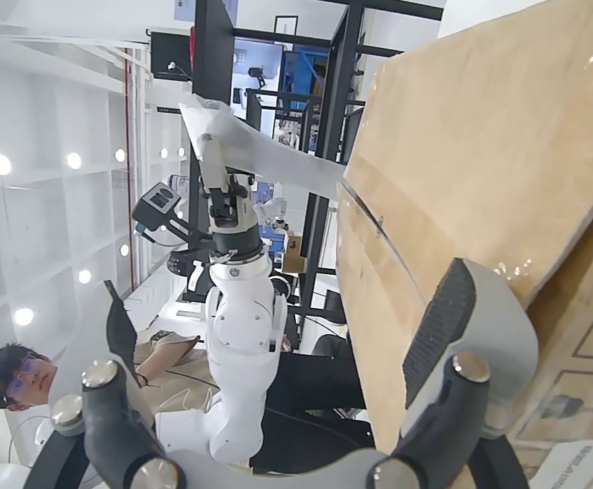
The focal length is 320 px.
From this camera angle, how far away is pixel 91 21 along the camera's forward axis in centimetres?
315.2

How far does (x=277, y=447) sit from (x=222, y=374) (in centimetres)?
47.5

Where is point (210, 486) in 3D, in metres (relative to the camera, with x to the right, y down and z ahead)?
(-0.016, 0.046, 0.060)

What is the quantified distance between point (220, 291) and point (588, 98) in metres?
0.406

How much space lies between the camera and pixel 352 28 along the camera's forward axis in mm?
740

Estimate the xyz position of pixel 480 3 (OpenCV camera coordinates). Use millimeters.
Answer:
(261, -341, 442)

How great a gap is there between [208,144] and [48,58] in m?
5.212

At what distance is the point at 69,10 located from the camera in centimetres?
311.7

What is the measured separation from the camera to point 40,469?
6.8cm

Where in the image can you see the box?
(510, 127)

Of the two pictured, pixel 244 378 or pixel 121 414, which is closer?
pixel 121 414

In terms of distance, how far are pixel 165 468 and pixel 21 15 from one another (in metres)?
4.828

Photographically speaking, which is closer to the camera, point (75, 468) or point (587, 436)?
point (75, 468)

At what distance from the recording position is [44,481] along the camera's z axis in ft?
0.217

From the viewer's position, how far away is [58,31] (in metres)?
3.205

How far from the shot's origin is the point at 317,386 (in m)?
0.895

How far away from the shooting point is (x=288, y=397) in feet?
2.874

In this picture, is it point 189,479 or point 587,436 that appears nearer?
point 189,479
